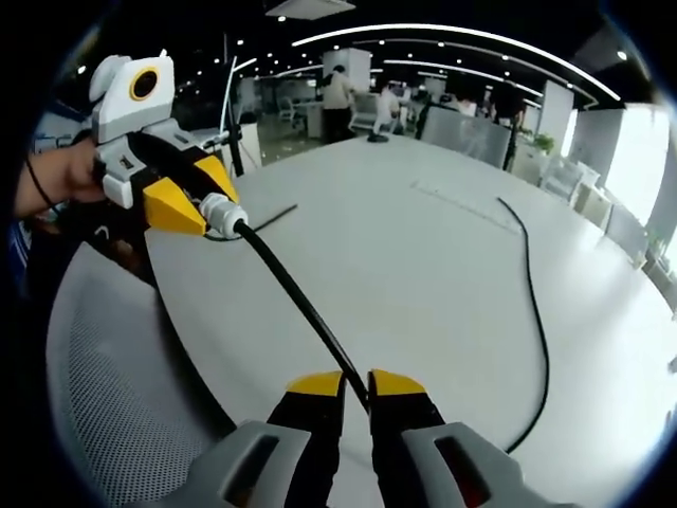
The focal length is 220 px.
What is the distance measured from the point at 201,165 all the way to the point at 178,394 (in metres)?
0.244

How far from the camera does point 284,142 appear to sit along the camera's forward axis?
356.3 cm

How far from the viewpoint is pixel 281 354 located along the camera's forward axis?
22.3 centimetres

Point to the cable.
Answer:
(302, 301)

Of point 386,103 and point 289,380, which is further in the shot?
point 386,103

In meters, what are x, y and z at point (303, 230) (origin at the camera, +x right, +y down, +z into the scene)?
(-0.081, -0.058, 0.388)

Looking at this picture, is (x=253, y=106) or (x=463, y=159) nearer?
(x=463, y=159)

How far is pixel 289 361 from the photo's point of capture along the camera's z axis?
0.713 feet

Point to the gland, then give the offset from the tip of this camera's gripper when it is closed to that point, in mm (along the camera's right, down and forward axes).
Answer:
[222, 213], offset (-73, -89, -19)

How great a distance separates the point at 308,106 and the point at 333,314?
4246 mm

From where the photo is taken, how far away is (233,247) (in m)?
0.353

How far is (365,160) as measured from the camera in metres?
0.685

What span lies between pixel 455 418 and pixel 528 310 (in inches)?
8.28

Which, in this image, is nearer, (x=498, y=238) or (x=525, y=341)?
(x=525, y=341)

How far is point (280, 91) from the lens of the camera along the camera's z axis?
391.6 cm

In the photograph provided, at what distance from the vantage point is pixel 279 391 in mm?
192

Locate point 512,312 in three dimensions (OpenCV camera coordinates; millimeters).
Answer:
(240, 73, 258)

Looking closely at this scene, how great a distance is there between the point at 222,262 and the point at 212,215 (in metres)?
0.251

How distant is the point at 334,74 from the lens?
2.388m
